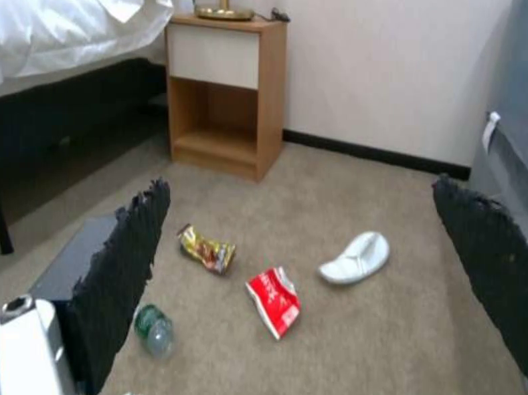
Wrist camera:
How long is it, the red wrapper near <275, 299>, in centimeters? 14.7 centimeters.
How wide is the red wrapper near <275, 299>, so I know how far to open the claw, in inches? 3.8 inches.
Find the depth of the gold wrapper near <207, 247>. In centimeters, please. 92.2 centimeters.
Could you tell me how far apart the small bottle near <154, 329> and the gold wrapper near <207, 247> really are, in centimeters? 28.4 centimeters.
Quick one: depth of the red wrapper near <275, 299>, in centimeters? 78.9 centimeters.
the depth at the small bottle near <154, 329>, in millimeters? 660 millimeters.
